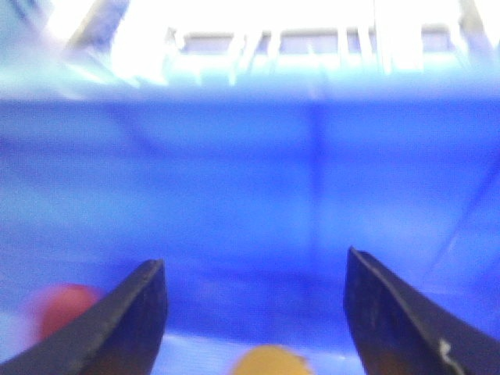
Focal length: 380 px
The distance separating the yellow button at (x=269, y=362) from the fingertips is 6.6 cm.
The axial distance from the jaws to the red button at (x=58, y=308) is 6.0 cm.
The sideways correction needed to align the end effector with the red button at (x=58, y=308) is 9.6 cm left.
